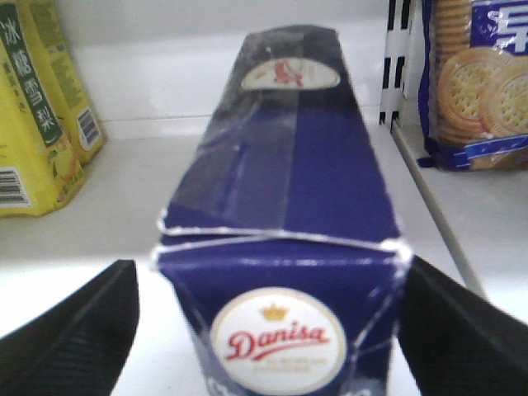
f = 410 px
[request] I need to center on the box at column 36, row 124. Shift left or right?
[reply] Left
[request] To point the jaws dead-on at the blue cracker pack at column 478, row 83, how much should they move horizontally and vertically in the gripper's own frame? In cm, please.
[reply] Right by 13.7 cm; up by 3.7 cm
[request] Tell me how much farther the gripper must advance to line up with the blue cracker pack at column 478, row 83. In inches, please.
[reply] Around 6.3 in
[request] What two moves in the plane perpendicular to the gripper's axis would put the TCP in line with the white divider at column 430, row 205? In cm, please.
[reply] Right by 11.2 cm; down by 3.9 cm
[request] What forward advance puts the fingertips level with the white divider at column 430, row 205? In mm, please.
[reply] Around 145 mm
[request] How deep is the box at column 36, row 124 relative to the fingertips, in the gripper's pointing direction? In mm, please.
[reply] Around 175 mm
